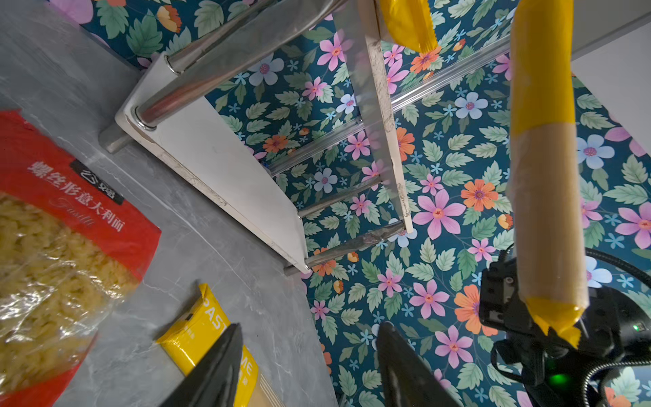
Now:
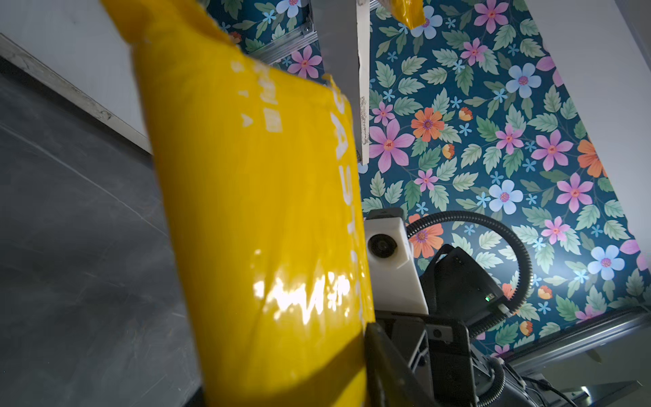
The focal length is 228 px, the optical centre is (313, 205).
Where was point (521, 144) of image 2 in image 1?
[599, 217]
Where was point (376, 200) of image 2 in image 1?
[426, 266]
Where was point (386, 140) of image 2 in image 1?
[435, 208]
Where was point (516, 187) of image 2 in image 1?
[601, 266]
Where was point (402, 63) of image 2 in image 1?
[449, 141]
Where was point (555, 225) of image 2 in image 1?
out of view
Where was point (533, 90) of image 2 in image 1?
[605, 160]
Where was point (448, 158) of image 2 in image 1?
[505, 228]
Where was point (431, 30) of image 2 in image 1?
[476, 111]
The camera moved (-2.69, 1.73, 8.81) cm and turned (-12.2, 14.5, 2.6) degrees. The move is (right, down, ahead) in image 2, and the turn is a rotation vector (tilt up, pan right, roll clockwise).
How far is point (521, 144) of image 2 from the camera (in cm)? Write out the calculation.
Match in image 1: (599, 217)
Lens distortion: small
Without the rotation = (599, 217) rotated by (12.2, -14.5, -2.6) degrees = (487, 161)
Shift in x = 487 - 521 = -34 px
Pixels from centre = 487 - 313 = 174 px
Depth = (focal length * move right - pixels from centre * move ahead) / shift = (228 * (-2.69) - 174 * 8.81) / (-34) = (-613.32 - 1532.94) / (-34) = -2146.26 / (-34) = 63.1 cm
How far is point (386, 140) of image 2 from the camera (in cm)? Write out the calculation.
Match in image 1: (435, 208)
Lens distortion: small
Without the rotation = (435, 208) rotated by (12.2, -14.5, -2.6) degrees = (369, 157)
Shift in x = 369 - 386 = -17 px
Pixels from centre = 369 - 313 = 56 px
Depth = (focal length * move right - pixels from centre * move ahead) / shift = (228 * (-2.69) - 56 * 8.81) / (-17) = (-613.32 - 493.36) / (-17) = -1106.68 / (-17) = 65.1 cm
